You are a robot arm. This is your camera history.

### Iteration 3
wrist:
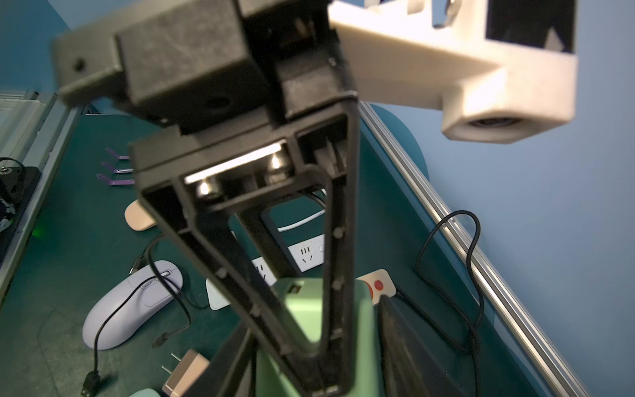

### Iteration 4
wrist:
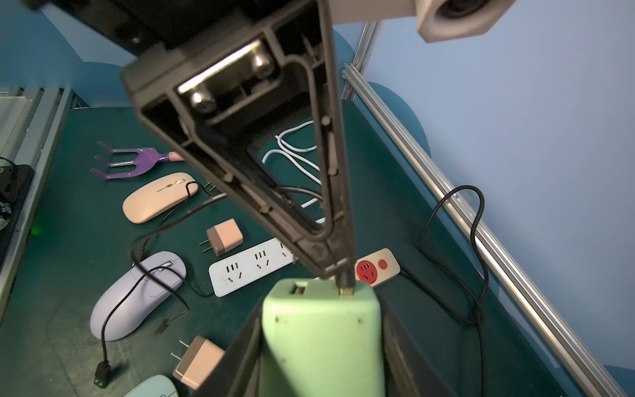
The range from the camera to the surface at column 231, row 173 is 3 inches.
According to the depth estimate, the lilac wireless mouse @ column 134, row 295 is 11 inches from the camera.
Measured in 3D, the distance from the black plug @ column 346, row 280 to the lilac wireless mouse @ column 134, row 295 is 13 inches.
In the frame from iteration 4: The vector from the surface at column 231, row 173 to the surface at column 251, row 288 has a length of 13 inches.
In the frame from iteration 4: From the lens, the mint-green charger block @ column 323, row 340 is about 3 inches away.
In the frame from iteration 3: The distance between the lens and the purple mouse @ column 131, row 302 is 11 inches.
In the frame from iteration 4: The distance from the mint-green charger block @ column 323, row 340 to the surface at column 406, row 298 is 15 inches.
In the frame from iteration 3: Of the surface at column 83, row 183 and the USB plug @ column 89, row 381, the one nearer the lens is the USB plug @ column 89, row 381.
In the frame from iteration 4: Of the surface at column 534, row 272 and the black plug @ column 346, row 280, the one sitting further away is the surface at column 534, row 272.
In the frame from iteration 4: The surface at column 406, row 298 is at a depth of 16 inches.
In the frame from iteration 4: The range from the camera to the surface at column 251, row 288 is 14 inches.
